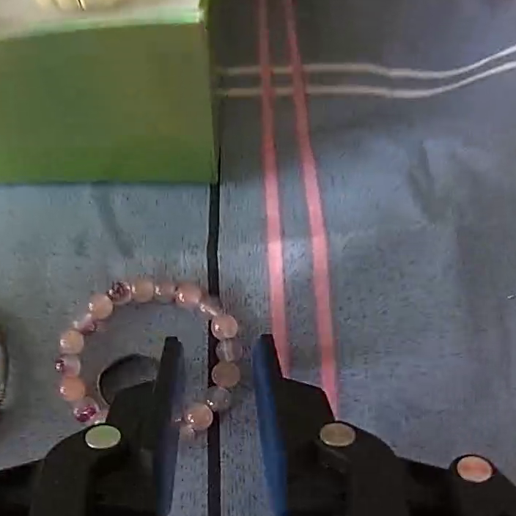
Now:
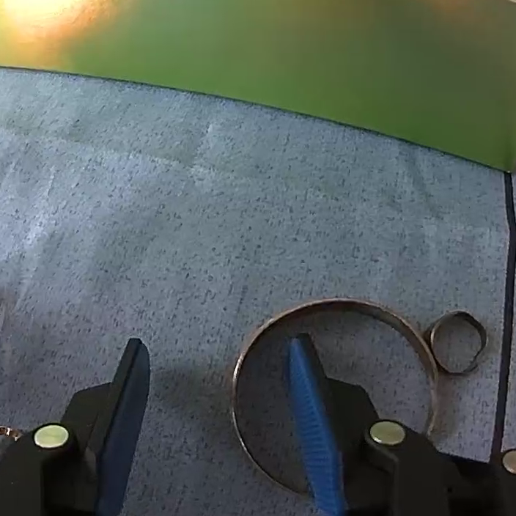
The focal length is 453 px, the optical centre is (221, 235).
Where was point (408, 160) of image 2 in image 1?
[101, 201]
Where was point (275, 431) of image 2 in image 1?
hidden
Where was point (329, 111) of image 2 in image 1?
[22, 175]
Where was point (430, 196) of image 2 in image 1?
[121, 233]
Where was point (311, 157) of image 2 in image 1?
[12, 223]
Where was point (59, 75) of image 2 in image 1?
out of view
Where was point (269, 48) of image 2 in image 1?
out of view
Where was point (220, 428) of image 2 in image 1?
out of view
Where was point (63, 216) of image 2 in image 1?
out of view
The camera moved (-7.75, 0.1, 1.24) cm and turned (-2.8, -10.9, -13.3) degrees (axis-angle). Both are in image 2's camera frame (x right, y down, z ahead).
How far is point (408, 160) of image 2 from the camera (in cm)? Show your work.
Same point in image 1: (101, 201)
Lens distortion: too large to triangulate
Depth by eye ≈ 15.6 cm
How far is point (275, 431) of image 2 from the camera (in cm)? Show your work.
Same point in image 1: hidden, so can't triangulate
Depth by eye ≈ 11.8 cm
